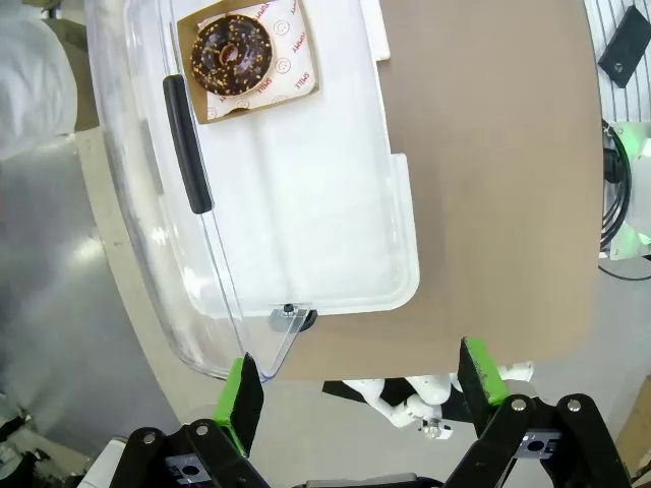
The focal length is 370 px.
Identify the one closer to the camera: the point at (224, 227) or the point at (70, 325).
the point at (224, 227)

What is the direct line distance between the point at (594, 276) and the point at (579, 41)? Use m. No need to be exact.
0.30 m

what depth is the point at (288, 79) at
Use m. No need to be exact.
0.36 m

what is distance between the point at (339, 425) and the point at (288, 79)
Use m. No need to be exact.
1.70 m

